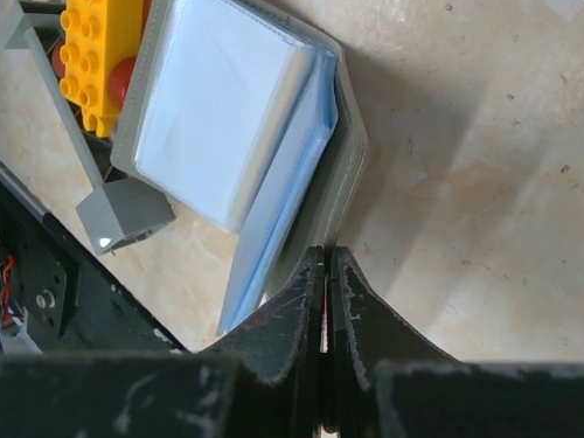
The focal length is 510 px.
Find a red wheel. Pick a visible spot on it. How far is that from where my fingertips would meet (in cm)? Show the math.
Where the fingertips would meet: pixel (330, 256), depth ≈ 14.9 cm
Red wheel: pixel (118, 83), depth ≈ 23.7 cm
Forward = object depth − fingertip depth = 23.7 − 14.9 = 8.8 cm
Right of the fingertips ≈ -10.2 cm
Down from the fingertips ≈ -6.9 cm
Distance = √(forward² + right² + down²) = √(8.8² + (-10.2)² + (-6.9)²) = 15.1 cm
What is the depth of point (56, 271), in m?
0.338
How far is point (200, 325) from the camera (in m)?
0.282
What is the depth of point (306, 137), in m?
0.159
